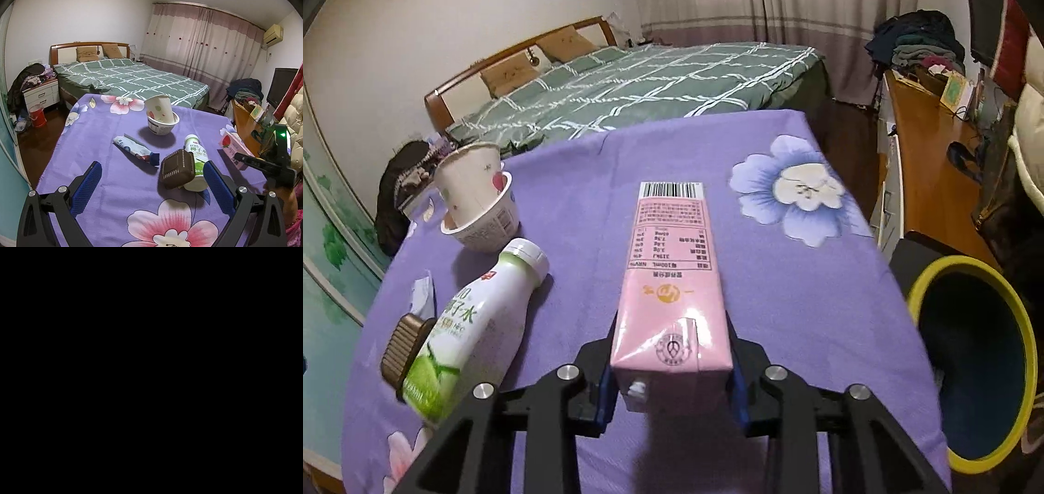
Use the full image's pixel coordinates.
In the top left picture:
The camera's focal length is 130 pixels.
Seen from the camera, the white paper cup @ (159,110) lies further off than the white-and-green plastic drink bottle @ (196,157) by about 9.4 cm.
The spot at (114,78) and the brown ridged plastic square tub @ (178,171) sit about 136.9 cm from each other.
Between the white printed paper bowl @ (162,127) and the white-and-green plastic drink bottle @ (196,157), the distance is 12.1 cm.
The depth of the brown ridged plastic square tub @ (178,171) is 18.8 cm.
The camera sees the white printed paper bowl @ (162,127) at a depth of 31.5 cm.
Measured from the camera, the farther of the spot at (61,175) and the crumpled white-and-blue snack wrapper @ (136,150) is the crumpled white-and-blue snack wrapper @ (136,150).
